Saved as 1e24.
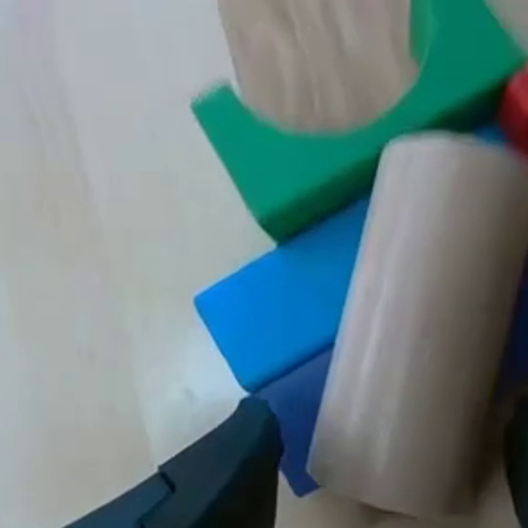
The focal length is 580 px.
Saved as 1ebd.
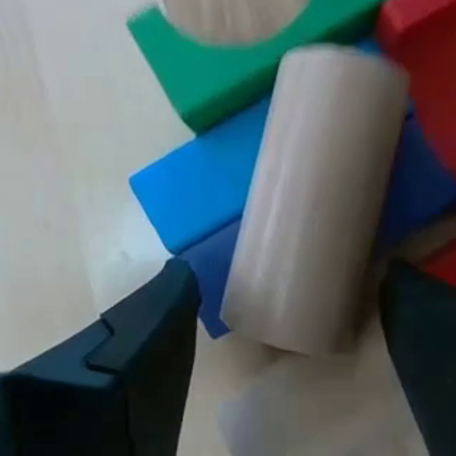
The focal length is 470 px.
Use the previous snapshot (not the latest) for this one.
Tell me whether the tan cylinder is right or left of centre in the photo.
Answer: right
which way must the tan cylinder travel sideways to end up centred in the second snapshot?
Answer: left
